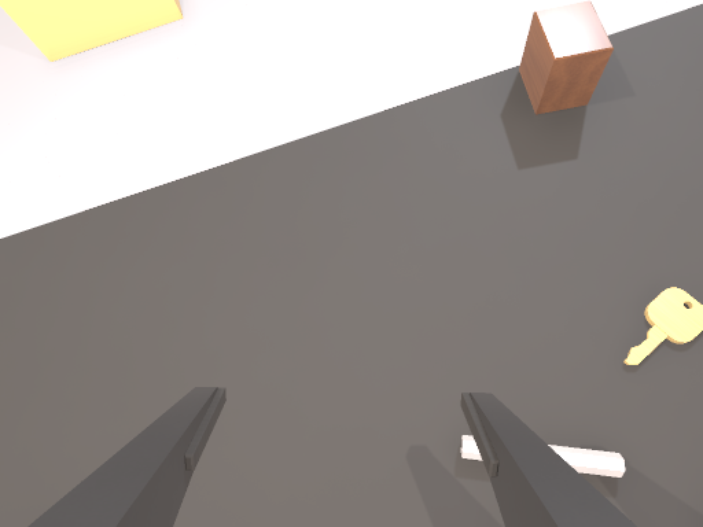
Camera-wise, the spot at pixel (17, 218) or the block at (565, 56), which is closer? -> The block at (565, 56).
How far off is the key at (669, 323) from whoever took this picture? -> 0.23 metres.
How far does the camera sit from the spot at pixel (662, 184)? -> 0.26 metres.
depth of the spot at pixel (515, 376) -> 0.23 metres.
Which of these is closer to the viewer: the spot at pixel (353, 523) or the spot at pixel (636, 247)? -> The spot at pixel (353, 523).
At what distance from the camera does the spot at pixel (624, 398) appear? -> 0.22 metres.
